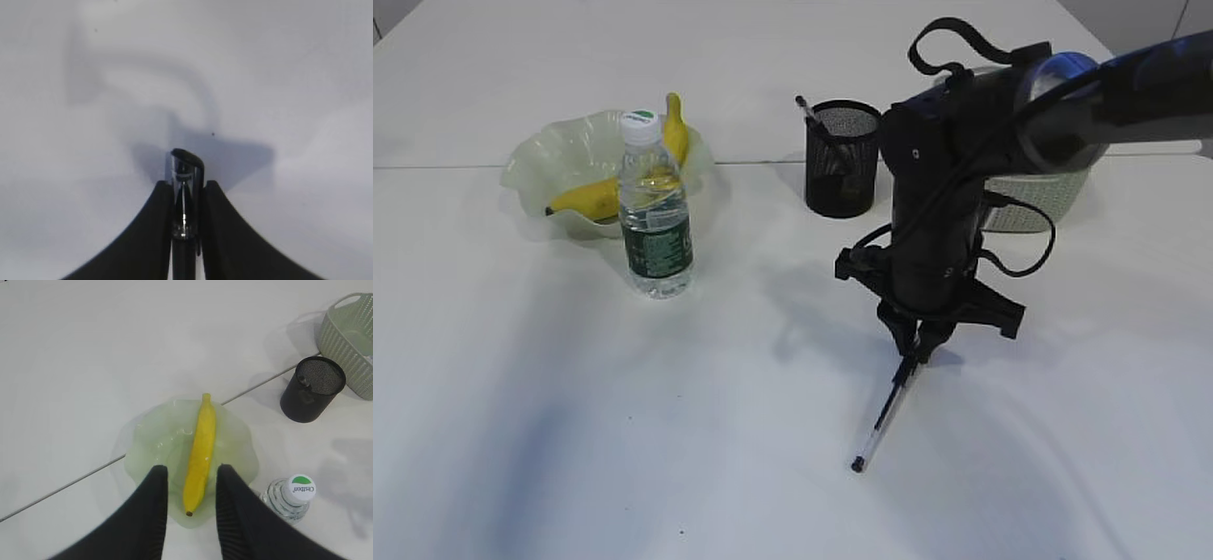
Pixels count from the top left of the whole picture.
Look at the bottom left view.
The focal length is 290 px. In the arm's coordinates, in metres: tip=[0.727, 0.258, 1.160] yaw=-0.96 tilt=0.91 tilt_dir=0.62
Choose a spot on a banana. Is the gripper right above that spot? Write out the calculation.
Banana: at (198, 452)
Where the gripper would land: (190, 558)
Error right in the picture ≈ 0.013 m
Error up in the picture ≈ 0.158 m
Picture right, in the arm's axes = (cos(yaw), sin(yaw)) = (cos(-0.96), sin(-0.96)) = (0.574, -0.819)
Picture up, in the arm's axes = (-sin(yaw), cos(yaw)) = (0.819, 0.574)
Move = error right × picture right + error up × picture up = 0.013 × (0.574, -0.819) + 0.158 × (0.819, 0.574) = (0.137, 0.080) m
Target = tip + move = (0.727, 0.258) + (0.137, 0.080) = (0.864, 0.338) m
Distance to move = √(0.137² + 0.080²) = 0.159 m
Lined up (within 0.02 m)? 0.159 ≥ 0.02, so no
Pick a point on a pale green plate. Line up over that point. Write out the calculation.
Pale green plate: at (233, 431)
Where the gripper would land: (190, 558)
Error right in the picture ≈ 0.076 m
Error up in the picture ≈ 0.199 m
Picture right, in the arm's axes = (cos(yaw), sin(yaw)) = (cos(-0.96), sin(-0.96)) = (0.574, -0.819)
Picture up, in the arm's axes = (-sin(yaw), cos(yaw)) = (0.819, 0.574)
Move = error right × picture right + error up × picture up = 0.076 × (0.574, -0.819) + 0.199 × (0.819, 0.574) = (0.207, 0.052) m
Target = tip + move = (0.727, 0.258) + (0.207, 0.052) = (0.934, 0.310) m
Distance to move = √(0.207² + 0.052²) = 0.213 m
Lined up before moving (within 0.02 m)? 0.213 ≥ 0.02, so no
